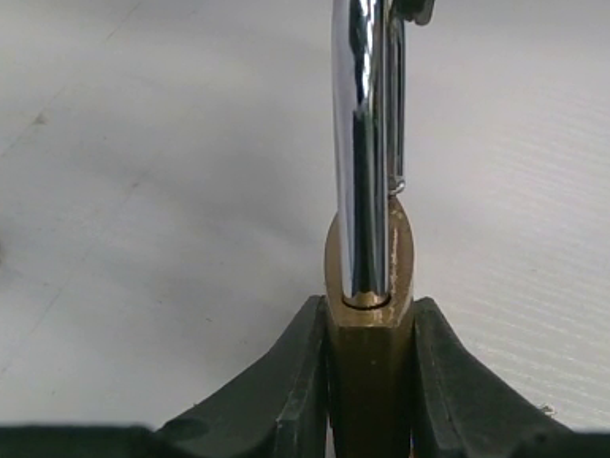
> How far from the camera would you say the surface at column 461, row 385 is?
1: 17.0 centimetres
2: 8.9 centimetres
2
> Estimate the distance from the camera to the surface at column 300, row 325.
1: 5.8 centimetres
2: 12.0 centimetres
2
> Find the distance between the surface at column 469, row 259 and the camera.
1: 153.1 centimetres
2: 18.5 centimetres
3: 75.7 centimetres
4: 37.4 centimetres
2
> What's the z-distance of the surface at column 552, row 211 from the camera?
1: 9.1 centimetres
2: 19.3 centimetres
2
